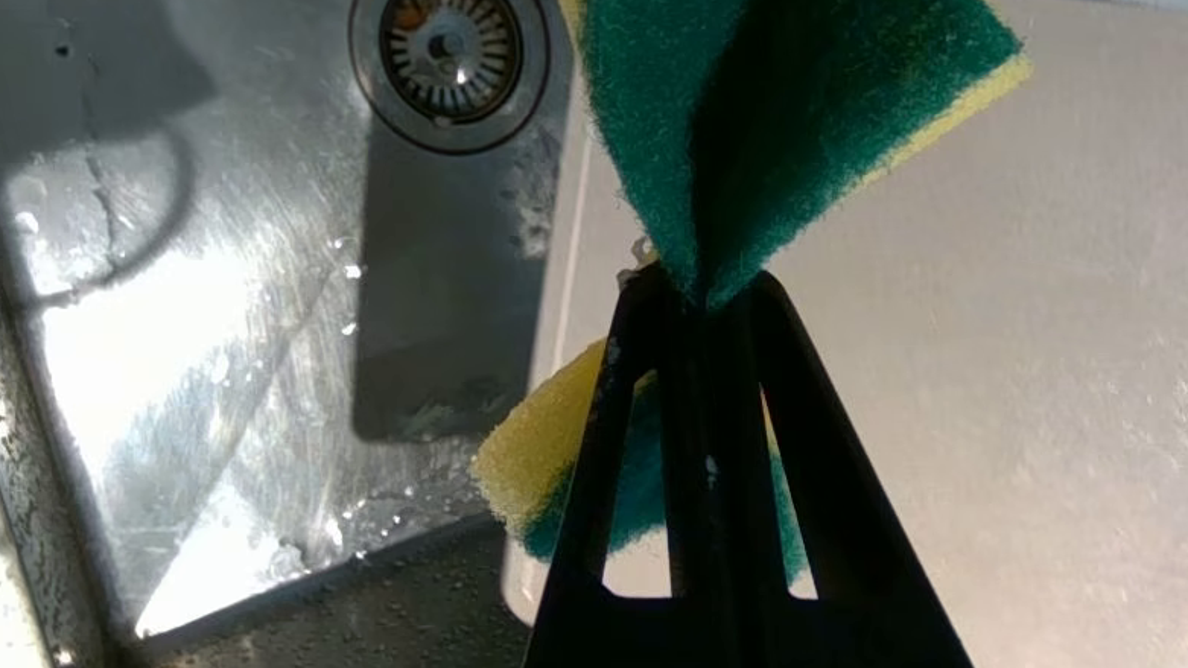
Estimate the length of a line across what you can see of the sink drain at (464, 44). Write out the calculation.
Actual span ≈ 10.6 cm
Endpoints: (350, 44), (546, 44)
Span in the image = 546 - 350 = 196 px
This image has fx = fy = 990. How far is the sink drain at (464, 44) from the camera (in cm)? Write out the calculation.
Depth = focal length · actual span / span in the image = 990 · 10.6 / 196 = 53.5 cm
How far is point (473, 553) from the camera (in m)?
0.530
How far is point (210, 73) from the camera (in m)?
0.451
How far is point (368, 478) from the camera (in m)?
0.511
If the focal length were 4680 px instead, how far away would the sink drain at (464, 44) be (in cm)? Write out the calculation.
Depth = focal length · actual span / span in the image = 4680 · 10.6 / 196 = 253.1 cm
